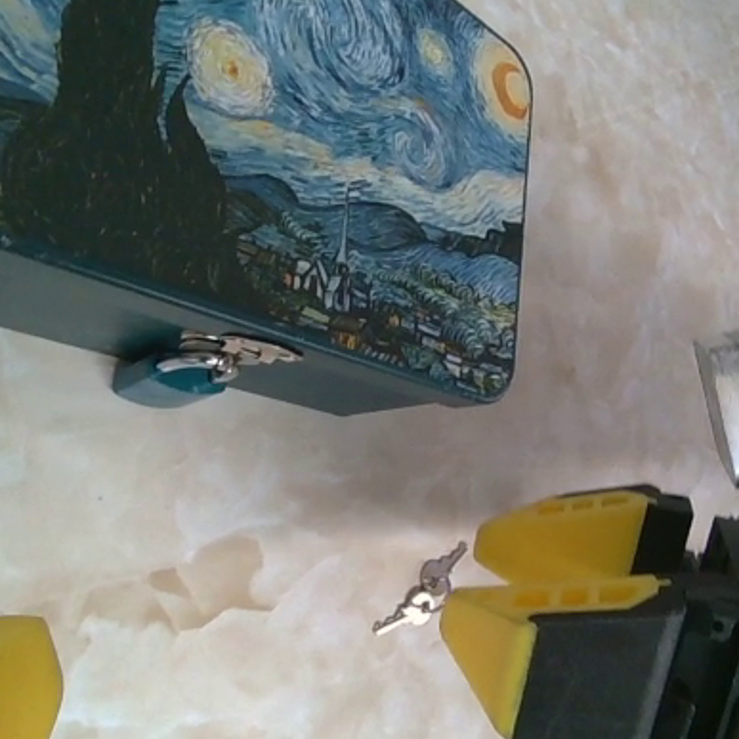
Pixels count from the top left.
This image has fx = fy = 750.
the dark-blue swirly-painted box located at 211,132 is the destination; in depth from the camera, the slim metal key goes closer
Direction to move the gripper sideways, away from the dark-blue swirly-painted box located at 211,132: right.
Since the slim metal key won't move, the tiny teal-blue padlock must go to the right in the image to meet it.
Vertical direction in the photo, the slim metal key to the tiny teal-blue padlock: up.
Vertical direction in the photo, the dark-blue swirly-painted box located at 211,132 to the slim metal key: down.
